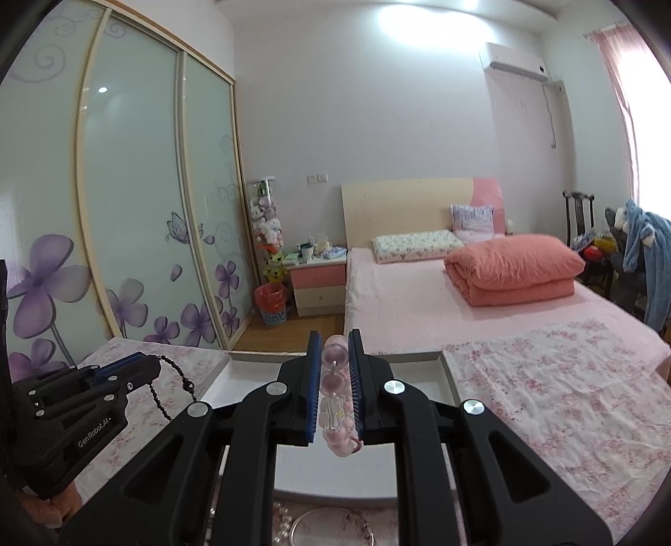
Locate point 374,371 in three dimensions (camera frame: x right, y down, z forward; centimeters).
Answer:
(1.4, 3.5, 8.6)

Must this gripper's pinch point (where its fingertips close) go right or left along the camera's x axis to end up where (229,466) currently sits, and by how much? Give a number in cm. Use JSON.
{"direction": "left", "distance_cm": 2.5}

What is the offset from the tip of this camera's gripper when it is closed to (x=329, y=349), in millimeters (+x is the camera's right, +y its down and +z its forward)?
(-4, 1, -7)

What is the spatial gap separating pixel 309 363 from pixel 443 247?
5.864ft

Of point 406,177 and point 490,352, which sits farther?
point 406,177

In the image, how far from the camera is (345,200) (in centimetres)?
209.1

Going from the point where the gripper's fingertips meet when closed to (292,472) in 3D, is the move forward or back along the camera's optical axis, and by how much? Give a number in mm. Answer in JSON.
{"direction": "forward", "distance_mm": 73}

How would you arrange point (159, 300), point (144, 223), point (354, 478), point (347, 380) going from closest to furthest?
1. point (347, 380)
2. point (354, 478)
3. point (144, 223)
4. point (159, 300)

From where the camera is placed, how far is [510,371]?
0.940 feet

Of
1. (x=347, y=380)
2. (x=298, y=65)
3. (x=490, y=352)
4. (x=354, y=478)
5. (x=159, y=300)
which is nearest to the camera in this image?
(x=347, y=380)

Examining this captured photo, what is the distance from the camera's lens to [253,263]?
232.4 centimetres

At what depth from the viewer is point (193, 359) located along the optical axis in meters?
0.415

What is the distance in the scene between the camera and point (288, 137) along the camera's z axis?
202.4cm

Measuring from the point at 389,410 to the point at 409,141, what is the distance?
2304 millimetres

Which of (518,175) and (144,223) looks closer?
(144,223)

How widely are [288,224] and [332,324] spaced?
96.2cm

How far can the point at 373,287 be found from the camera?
142.1 cm

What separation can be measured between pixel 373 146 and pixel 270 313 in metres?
1.626

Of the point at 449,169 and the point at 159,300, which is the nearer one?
the point at 159,300

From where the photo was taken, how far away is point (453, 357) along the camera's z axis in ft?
1.146

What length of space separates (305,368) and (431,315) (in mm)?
1077

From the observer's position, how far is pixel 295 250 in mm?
2313

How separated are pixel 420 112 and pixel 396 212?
3.104 feet

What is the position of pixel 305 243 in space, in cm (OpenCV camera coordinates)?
(-26.1, -25.2, 224.9)

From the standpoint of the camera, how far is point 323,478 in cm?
19.4

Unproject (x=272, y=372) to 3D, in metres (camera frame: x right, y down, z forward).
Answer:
(-0.093, 0.149, 0.358)

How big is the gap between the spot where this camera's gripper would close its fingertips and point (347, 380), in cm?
2.1
